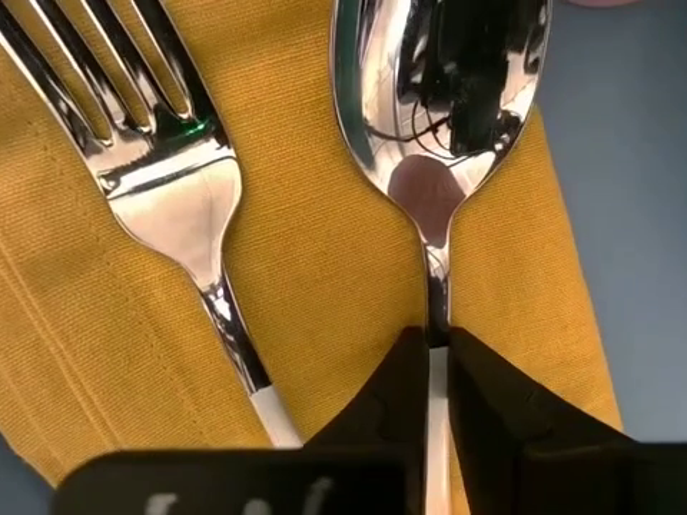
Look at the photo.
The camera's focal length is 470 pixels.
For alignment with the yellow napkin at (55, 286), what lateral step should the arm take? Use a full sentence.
The off-center distance of the yellow napkin at (55, 286) from the gripper centerline is 72 mm to the left.
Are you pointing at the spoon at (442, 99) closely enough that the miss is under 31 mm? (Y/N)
N
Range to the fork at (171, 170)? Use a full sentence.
The estimated depth of the fork at (171, 170) from the camera is 85 mm.
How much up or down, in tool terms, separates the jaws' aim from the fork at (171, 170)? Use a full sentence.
From the hand camera's perspective, the fork at (171, 170) is offset from the gripper centerline by 42 mm up.
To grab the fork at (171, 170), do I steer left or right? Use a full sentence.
In the photo, the fork at (171, 170) is found to the left of the gripper.
